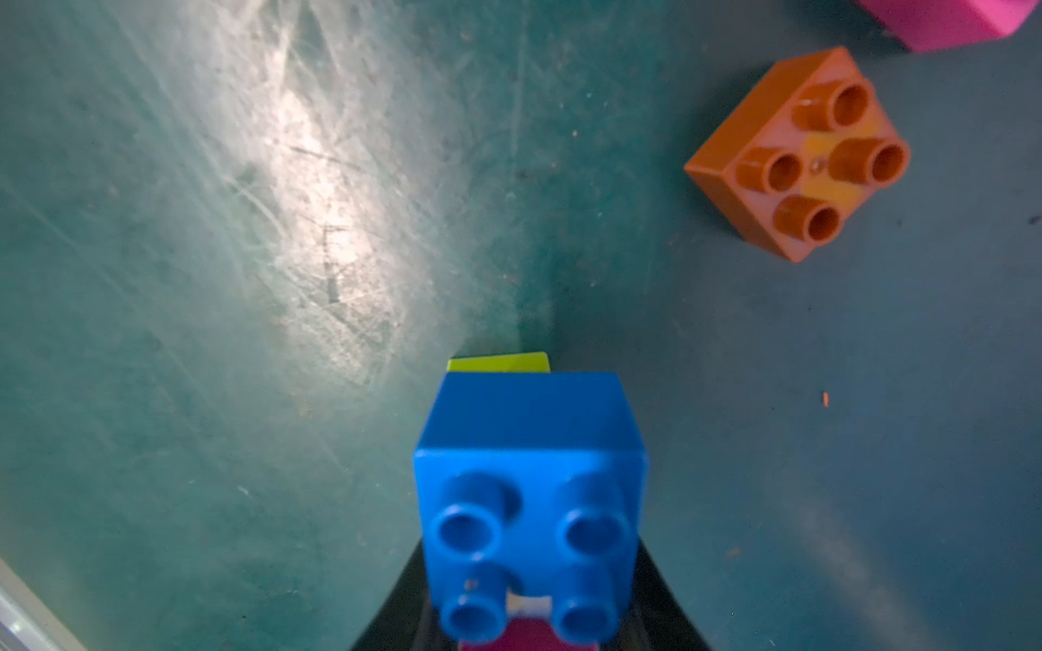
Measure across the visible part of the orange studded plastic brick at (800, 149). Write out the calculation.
Actual size ≈ 3.6 cm
Edge pixels: (749, 94), (855, 209)
Size in pixels = √((855 - 749)² + (209 - 94)²) = 156 px
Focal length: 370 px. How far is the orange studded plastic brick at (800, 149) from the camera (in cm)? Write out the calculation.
Distance from the camera = focal length · actual size / size in pixels = 370 · 3.6 / 156 = 8.5 cm
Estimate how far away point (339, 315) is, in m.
0.11
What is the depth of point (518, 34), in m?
0.09
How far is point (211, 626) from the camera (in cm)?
15.7
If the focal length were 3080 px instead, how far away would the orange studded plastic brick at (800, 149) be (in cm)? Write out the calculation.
Distance from the camera = focal length · actual size / size in pixels = 3080 · 3.6 / 156 = 71.1 cm
